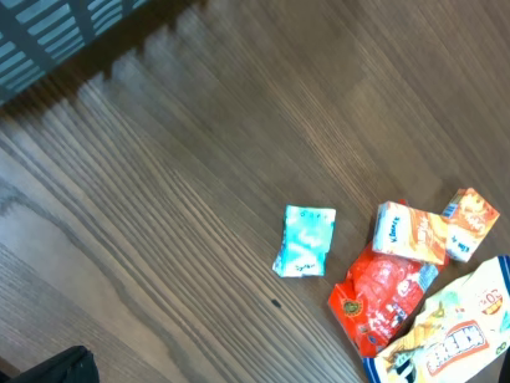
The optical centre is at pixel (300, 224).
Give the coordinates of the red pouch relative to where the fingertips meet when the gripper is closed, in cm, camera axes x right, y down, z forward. (8.2, 4.5, 33.4)
